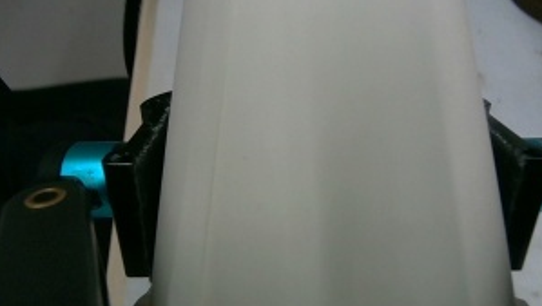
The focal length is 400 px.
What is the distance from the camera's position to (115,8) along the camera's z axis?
1.283 metres

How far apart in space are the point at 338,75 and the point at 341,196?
0.021 m

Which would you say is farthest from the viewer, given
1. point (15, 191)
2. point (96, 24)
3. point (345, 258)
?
point (96, 24)

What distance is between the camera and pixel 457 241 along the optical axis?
6.6 cm

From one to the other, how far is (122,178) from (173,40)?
0.218 meters

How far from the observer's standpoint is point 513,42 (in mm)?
249

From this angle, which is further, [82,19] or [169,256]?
[82,19]

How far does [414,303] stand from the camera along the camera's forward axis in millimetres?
63

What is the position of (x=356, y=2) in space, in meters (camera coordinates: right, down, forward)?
(0.016, -0.028, 0.071)

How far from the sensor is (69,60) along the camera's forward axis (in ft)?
3.903

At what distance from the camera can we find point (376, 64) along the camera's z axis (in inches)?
2.74

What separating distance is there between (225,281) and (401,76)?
47 millimetres

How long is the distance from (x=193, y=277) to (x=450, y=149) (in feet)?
0.163

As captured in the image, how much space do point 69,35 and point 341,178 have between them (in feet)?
4.580

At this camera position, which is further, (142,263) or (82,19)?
(82,19)

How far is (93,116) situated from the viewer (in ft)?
1.331

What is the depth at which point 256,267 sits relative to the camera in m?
0.065

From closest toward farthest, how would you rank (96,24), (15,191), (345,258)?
(345,258), (15,191), (96,24)

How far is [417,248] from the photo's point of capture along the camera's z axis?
6.5cm

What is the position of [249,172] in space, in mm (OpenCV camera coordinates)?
(-4, 3, 68)

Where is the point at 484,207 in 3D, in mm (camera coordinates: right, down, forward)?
(38, 10, 69)

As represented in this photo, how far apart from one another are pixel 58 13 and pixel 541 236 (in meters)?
1.468

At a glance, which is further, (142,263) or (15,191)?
(15,191)
